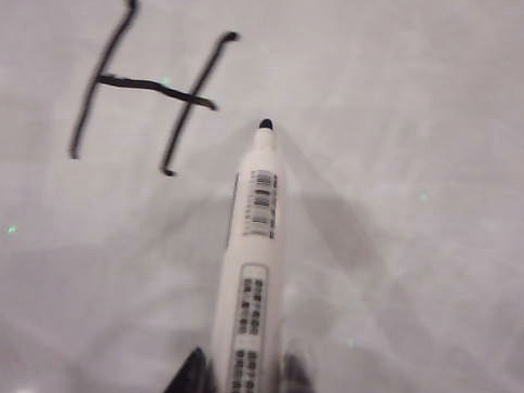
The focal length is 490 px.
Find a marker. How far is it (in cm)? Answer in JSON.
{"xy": [245, 344], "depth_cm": 9.5}
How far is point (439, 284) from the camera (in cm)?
17.9
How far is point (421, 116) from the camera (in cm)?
16.0
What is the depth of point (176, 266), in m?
0.194
